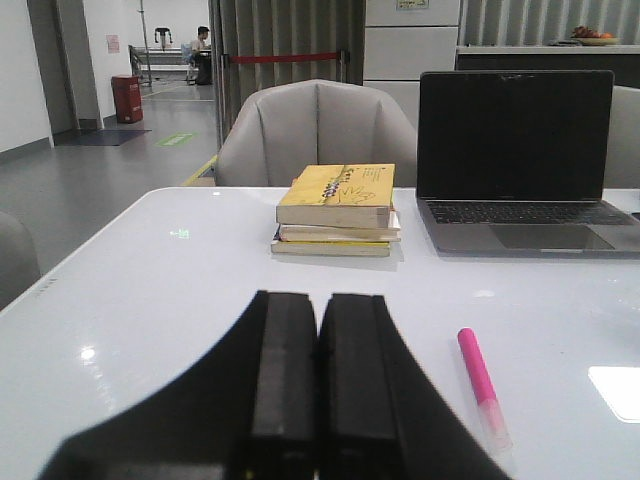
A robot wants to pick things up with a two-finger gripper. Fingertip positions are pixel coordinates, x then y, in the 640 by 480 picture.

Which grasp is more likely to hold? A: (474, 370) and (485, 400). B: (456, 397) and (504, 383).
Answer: B

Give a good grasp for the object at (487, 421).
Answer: [[457, 383], [502, 385]]

